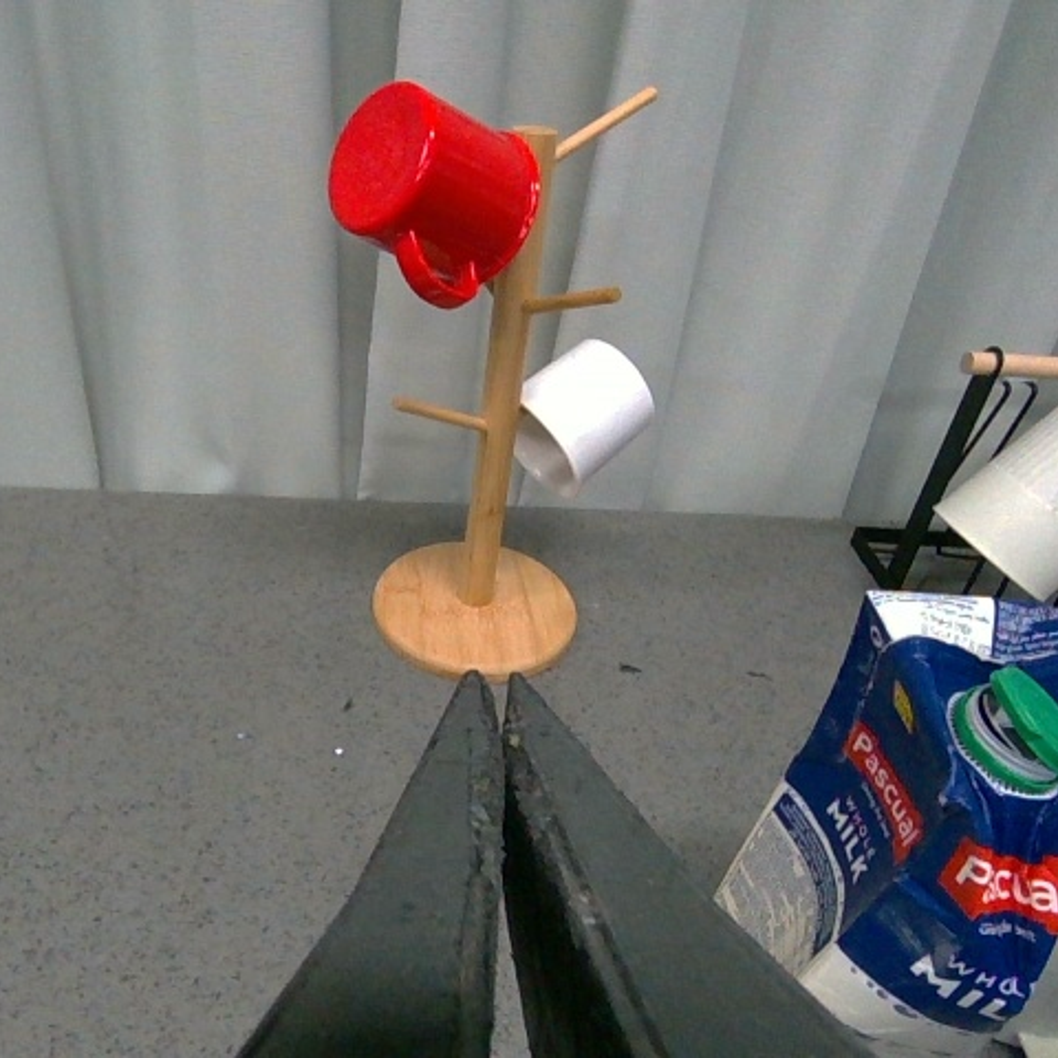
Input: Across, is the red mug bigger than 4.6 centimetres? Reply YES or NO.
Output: YES
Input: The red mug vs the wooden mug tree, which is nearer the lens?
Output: the red mug
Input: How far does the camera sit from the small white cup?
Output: 49.0 centimetres
